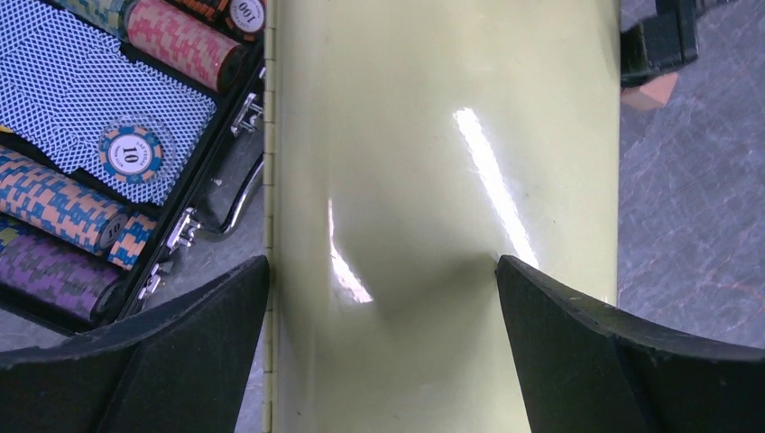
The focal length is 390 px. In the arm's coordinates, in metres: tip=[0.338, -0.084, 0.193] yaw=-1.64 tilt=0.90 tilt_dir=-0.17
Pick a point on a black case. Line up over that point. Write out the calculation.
Black case: at (49, 316)
Where the gripper would land: (383, 266)
Error right in the picture ≈ -0.216 m
Error up in the picture ≈ -0.046 m
Picture right, in the arm's axes = (cos(yaw), sin(yaw)) = (cos(-1.64), sin(-1.64)) = (-0.069, -0.998)
Picture up, in the arm's axes = (-sin(yaw), cos(yaw)) = (0.998, -0.069)
Move = error right × picture right + error up × picture up = -0.216 × (-0.069, -0.998) + (-0.046) × (0.998, -0.069) = (-0.031, 0.219) m
Goal = tip + move = (0.338, -0.084) + (-0.031, 0.219) = (0.307, 0.135) m
Distance to move = √((-0.031)² + 0.219²) = 0.221 m
Lined up to begin with (within 0.02 m)? 0.221 ≥ 0.02, so no
